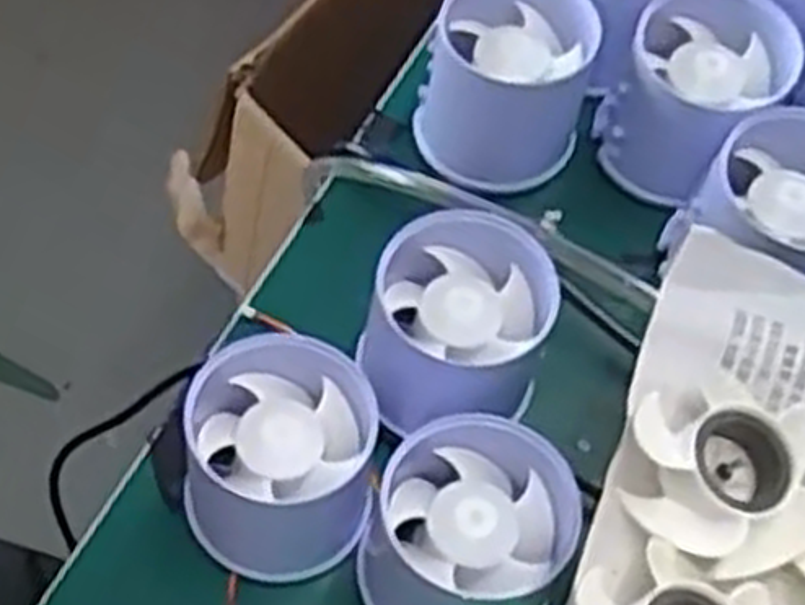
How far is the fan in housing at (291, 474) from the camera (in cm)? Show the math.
Edges: (278, 333), (278, 585)
Physical size ≈ 7.2 cm
Size in the image = 585 − 333 = 252 px
Focal length ≈ 1250 px
Distance = focal length × physical size / size in the image = 1250 × 7.2 / 252 = 35.7 cm
